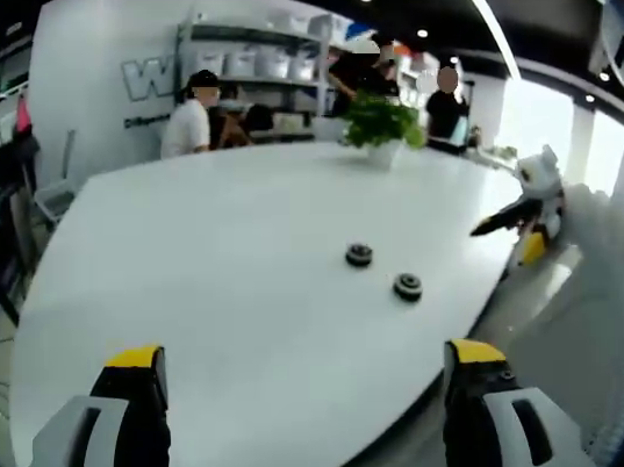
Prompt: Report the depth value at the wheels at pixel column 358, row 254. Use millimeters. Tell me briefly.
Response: The wheels at pixel column 358, row 254 sits about 358 mm away.

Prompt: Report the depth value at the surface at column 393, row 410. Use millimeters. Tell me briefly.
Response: The surface at column 393, row 410 sits about 173 mm away.

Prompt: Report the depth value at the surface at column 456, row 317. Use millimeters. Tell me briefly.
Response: The surface at column 456, row 317 sits about 275 mm away.

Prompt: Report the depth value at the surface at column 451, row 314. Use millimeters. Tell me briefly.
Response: The surface at column 451, row 314 sits about 280 mm away.

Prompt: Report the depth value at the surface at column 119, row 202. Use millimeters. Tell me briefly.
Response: The surface at column 119, row 202 sits about 514 mm away.

